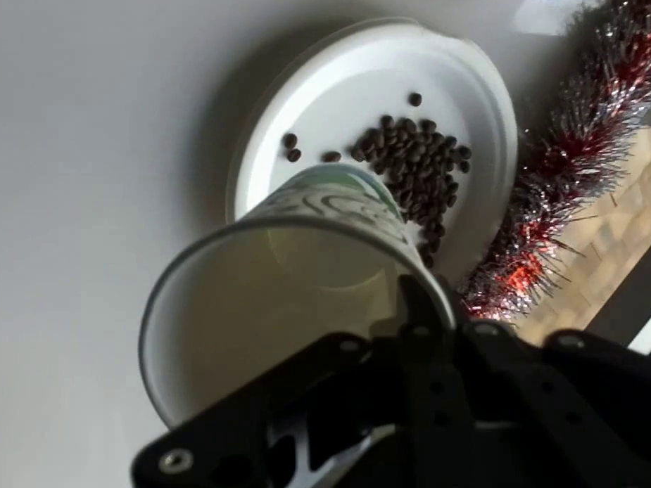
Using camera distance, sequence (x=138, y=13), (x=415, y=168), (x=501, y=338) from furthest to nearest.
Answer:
(x=415, y=168), (x=138, y=13), (x=501, y=338)

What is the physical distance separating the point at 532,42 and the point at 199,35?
23.6 cm

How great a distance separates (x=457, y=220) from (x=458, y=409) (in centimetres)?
31.4

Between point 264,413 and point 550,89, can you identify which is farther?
point 550,89

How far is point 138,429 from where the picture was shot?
359 millimetres

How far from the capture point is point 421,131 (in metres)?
0.349

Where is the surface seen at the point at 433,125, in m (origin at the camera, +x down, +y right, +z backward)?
(-0.080, 0.073, -0.348)

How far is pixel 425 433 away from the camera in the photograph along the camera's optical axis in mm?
84

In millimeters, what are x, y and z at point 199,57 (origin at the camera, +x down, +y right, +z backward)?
(-99, -67, -275)

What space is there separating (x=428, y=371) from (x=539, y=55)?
344 mm

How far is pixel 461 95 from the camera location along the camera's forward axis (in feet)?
1.128

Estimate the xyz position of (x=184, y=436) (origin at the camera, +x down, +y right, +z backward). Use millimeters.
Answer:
(34, -25, -91)

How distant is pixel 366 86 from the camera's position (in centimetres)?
31.9

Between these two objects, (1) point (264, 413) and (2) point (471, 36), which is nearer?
(1) point (264, 413)

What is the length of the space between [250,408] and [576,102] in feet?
1.228

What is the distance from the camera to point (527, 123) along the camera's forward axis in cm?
39.4

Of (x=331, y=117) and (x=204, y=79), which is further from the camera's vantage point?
(x=331, y=117)

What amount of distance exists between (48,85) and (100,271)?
0.343ft

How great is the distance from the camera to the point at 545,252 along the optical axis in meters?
0.401

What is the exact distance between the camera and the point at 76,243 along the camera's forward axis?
287 millimetres

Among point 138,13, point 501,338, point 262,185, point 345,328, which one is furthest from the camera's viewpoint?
point 262,185

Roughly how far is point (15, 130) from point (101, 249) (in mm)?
76

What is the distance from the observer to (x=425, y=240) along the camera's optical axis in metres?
0.387
